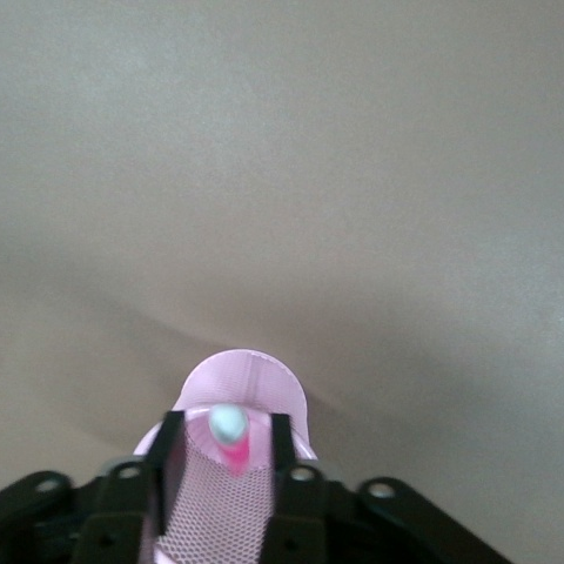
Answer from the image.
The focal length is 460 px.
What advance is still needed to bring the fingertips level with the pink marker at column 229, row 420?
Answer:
3.3 centimeters
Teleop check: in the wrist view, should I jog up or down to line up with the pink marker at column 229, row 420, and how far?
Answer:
Up by 0.2 centimeters
